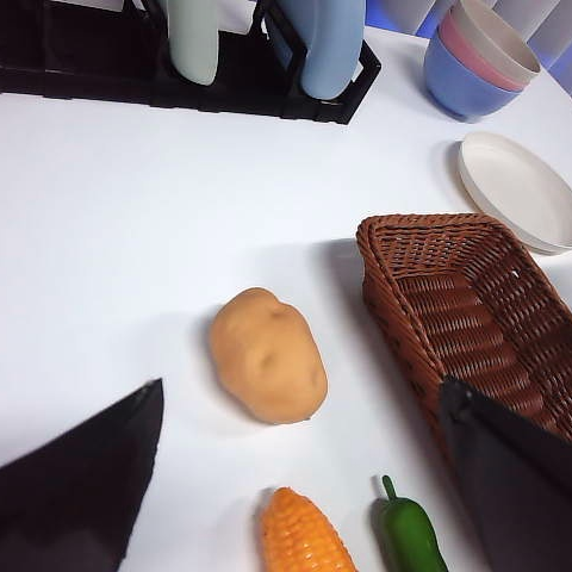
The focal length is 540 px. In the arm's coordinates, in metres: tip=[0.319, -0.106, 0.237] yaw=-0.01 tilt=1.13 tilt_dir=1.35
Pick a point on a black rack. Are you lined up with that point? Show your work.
Black rack: pixel (92, 72)
Where the gripper would land if lowered vertically: below the image
Error right in the image: about -0.122 m
Error up in the image: about 0.389 m
Image right, in the arm's axes = (cos(yaw), sin(yaw)) = (cos(-0.01), sin(-0.01)) = (1.000, -0.010)
Image up, in the arm's axes = (-sin(yaw), cos(yaw)) = (0.010, 1.000)
Move = error right * image right + error up * image up = -0.122 * (1.000, -0.010) + 0.389 * (0.010, 1.000) = (-0.118, 0.390) m
Target = tip + move = (0.319, -0.106) + (-0.118, 0.390) = (0.201, 0.284) m
Length of the move = sqrt((-0.118)^2 + 0.390^2) = 0.407 m
Lined up (within 0.02 m)? 0.407 >= 0.02, so no
